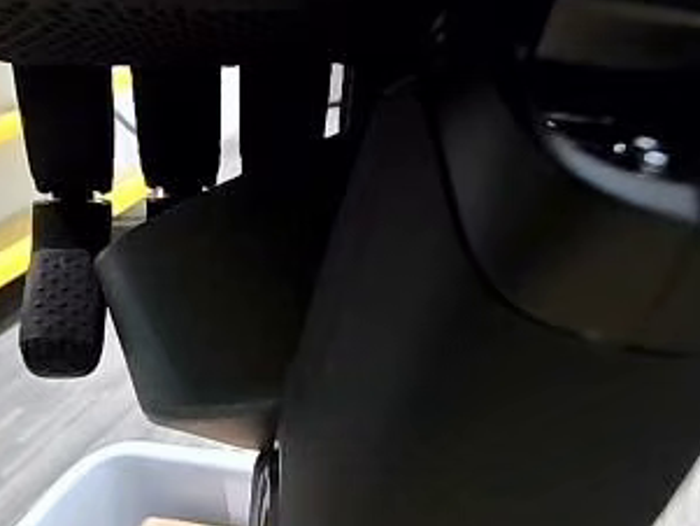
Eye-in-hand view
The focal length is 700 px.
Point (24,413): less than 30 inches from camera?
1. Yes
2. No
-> 2
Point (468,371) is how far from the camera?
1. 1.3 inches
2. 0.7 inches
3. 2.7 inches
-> 3
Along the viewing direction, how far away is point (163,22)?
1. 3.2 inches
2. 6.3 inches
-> 1
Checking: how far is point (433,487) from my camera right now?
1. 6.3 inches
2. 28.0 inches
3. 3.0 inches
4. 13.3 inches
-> 3
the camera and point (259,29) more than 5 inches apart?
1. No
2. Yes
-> 1
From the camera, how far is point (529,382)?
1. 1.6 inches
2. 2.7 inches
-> 2
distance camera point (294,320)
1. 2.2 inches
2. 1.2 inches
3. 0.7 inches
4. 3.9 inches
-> 4
